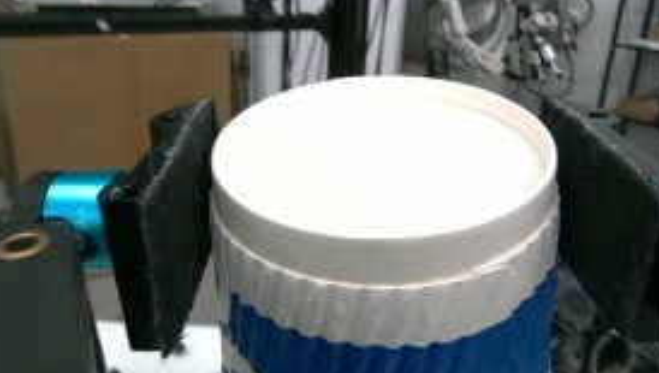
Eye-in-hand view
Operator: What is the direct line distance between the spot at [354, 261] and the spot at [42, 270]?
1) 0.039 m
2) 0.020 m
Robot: 1
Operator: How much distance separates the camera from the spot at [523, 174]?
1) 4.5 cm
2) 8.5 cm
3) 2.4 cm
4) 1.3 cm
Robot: 2
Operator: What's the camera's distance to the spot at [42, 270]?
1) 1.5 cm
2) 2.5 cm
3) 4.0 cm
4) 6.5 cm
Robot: 4
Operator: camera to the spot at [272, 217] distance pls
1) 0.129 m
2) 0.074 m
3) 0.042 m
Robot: 2
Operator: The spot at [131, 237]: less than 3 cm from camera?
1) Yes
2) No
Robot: 2
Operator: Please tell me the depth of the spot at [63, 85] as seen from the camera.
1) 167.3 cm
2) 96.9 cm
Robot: 1
